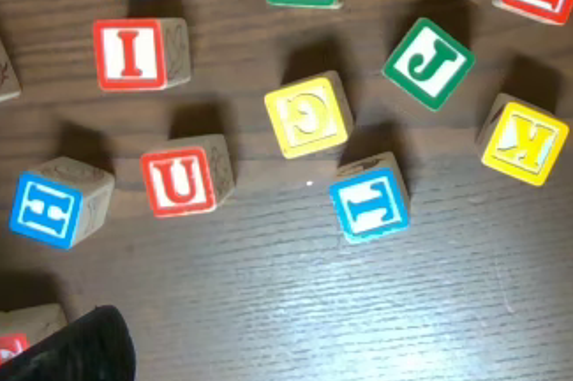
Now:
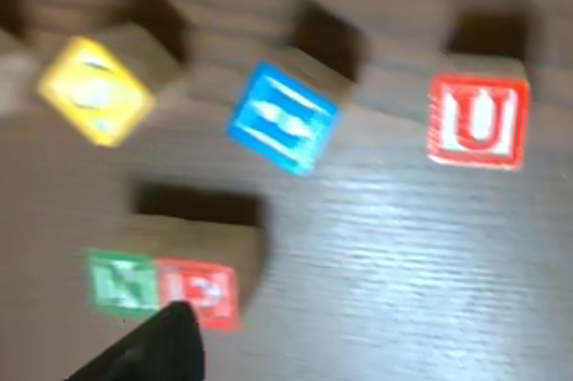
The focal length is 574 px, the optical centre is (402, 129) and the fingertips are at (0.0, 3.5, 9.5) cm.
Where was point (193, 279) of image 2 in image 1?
out of view
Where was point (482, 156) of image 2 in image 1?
[188, 206]
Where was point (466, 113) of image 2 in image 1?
[169, 179]
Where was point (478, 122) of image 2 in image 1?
[178, 183]
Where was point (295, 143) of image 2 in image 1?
[59, 225]
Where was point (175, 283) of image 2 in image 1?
out of view
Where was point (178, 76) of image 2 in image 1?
out of view
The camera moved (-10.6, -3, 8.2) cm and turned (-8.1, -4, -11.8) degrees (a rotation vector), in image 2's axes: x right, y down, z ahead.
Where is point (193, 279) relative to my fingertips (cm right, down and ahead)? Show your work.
Same point in image 1: out of view, so can't triangulate
Estimated depth ≈ 21.9 cm
Right of the camera = (x − centre x) × depth ÷ focal length = (193 − 402) × 21.9 ÷ 574 = -8.0 cm
Down from the camera = (y − centre y) × depth ÷ focal length = (279 − 129) × 21.9 ÷ 574 = 5.7 cm
From the fingertips = (right, down, depth) − fingertips = (-8.0, 5.7, 21.9) − (0.0, 3.5, 9.5) = (-8.0, 2.2, 12.4) cm
Between the fingers? no
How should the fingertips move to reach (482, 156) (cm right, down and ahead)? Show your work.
Same point in image 1: (188, 206)
Lens distortion: small
With the camera's turn undone = (188, 206) rotated by (8.1, 4, 11.8) degrees = (230, 84)
Parallax in x = 230 − 482 = -252 px
Pixels from centre = 230 − 402 = -172 px
Depth = (focal length × move right − pixels from centre × move ahead) ÷ parallax = (574 × (-10.6) − (-172) × 8.2) ÷ (-252) = (-6084.4 − (-1410.4)) ÷ (-252) = -4674 ÷ (-252) = 18.5 cm
Right of the camera = (x − centre x) × depth ÷ focal length = (482 − 402) × 18.5 ÷ 574 = 2.6 cm
Down from the camera = (y − centre y) × depth ÷ focal length = (156 − 129) × 18.5 ÷ 574 = 0.9 cm
From the fingertips = (right, down, depth) − fingertips = (2.6, 0.9, 18.5) − (0.0, 3.5, 9.5) = (2.6, -2.6, 9.0) cm
Between the fingers? no
